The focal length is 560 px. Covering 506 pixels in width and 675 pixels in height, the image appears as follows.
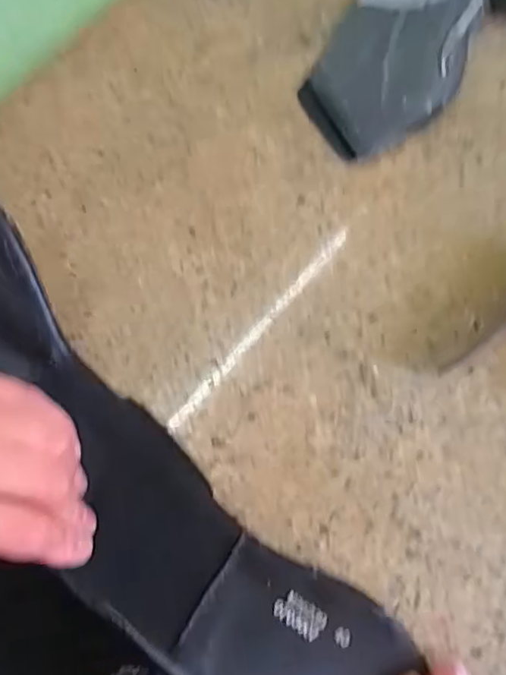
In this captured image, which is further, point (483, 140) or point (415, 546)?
point (483, 140)

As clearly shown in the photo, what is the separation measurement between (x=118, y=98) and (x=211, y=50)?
62 mm

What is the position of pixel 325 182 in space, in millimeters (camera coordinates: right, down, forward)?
(37, -81, 309)

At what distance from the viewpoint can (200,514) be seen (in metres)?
0.256

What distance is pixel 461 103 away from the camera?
0.317 meters

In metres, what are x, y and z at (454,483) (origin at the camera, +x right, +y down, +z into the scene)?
(0.093, 0.069, 0.260)

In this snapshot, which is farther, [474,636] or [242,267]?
[242,267]

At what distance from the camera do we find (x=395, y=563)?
0.249m

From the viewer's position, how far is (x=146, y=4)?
0.356 metres

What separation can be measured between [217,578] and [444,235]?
205mm

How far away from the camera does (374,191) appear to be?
1.013 feet

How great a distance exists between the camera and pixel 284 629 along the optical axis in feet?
0.776

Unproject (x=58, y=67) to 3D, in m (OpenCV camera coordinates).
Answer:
(-0.117, -0.158, 0.343)

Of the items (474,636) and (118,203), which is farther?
(118,203)

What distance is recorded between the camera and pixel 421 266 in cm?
29.4

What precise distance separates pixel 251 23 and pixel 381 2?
0.245ft

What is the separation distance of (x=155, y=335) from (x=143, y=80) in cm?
15.4

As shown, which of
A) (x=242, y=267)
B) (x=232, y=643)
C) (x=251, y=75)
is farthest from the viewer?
(x=251, y=75)

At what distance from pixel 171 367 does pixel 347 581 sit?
0.429ft

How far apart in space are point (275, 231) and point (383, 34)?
131mm

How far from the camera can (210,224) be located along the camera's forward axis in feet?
0.998

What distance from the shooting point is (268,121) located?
1.061 ft

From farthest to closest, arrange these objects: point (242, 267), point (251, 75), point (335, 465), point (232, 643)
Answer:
1. point (251, 75)
2. point (242, 267)
3. point (335, 465)
4. point (232, 643)
